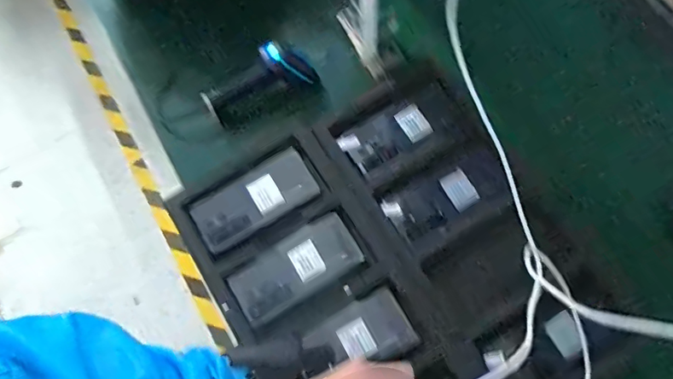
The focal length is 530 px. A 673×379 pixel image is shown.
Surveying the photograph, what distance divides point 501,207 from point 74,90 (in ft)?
4.938

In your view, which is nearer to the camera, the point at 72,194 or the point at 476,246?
the point at 476,246

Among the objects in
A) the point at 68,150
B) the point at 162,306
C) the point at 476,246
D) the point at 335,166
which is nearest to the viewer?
the point at 476,246

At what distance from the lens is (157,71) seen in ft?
2.761

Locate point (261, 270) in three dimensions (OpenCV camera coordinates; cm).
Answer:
(-9.8, 10.6, 69.3)

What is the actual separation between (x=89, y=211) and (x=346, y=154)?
1.094 m

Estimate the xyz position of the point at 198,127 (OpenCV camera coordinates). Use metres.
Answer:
(-0.205, -0.092, 0.785)

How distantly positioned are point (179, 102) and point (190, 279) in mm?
814

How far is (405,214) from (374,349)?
0.606 ft

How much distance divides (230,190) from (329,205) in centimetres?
13.9

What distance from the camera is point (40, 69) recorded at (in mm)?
1731

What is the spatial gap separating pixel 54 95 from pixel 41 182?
0.298m

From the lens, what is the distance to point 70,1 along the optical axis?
70.23 inches

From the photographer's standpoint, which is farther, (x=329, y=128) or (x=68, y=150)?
(x=68, y=150)

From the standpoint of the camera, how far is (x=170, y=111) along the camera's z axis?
799 millimetres

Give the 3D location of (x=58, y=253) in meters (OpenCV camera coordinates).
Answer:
(-0.797, 0.185, 1.526)

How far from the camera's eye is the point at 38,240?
153.3cm

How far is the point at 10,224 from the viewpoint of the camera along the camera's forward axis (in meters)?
1.538

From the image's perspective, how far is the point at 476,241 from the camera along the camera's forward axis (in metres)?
0.677

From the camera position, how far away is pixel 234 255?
0.702 metres

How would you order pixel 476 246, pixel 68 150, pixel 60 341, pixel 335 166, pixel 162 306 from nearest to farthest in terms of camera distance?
pixel 60 341
pixel 476 246
pixel 335 166
pixel 162 306
pixel 68 150

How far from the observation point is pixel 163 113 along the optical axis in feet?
2.620

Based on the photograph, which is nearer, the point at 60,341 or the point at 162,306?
the point at 60,341
